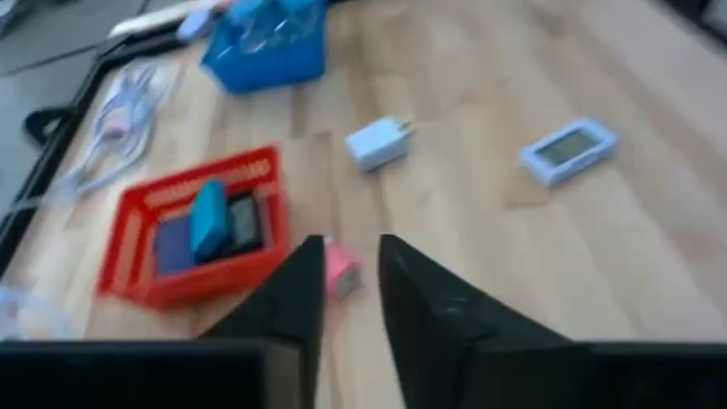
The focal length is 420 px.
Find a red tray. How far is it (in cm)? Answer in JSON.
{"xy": [154, 201], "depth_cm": 39.2}
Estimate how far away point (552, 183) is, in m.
0.330
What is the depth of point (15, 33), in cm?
352.7
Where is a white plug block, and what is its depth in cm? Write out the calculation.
Pixel: (379, 143)
Opposite edges: (352, 156), (406, 129)
Apparent span = sqrt((406 - 352)**2 + (156 - 129)**2) = 60 px
True span ~ 5.6 cm
Depth = focal length * true span / apparent span = 420 * 5.6 / 60 = 39.2 cm
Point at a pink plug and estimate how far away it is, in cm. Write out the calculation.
Pixel: (343, 265)
Opposite edges: (342, 246), (343, 296)
Apparent span = sqrt((343 - 342)**2 + (296 - 246)**2) = 50 px
True span ~ 3.7 cm
Depth = focal length * true span / apparent span = 420 * 3.7 / 50 = 31.1 cm
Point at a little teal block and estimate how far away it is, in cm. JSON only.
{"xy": [210, 218], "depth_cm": 34.4}
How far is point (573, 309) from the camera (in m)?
0.270
